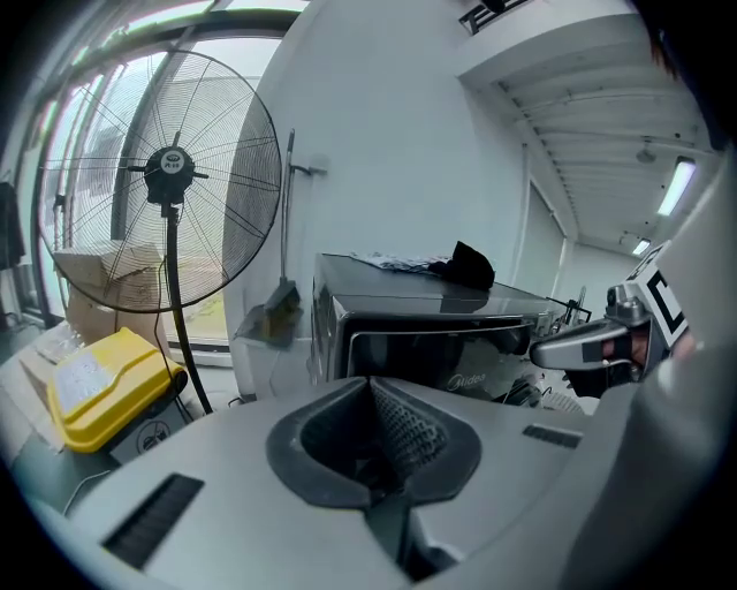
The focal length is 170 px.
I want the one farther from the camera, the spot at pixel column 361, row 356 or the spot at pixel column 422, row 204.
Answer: The spot at pixel column 422, row 204
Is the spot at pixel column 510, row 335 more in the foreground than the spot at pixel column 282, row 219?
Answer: Yes
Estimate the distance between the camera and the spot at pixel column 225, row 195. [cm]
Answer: 54.7 centimeters
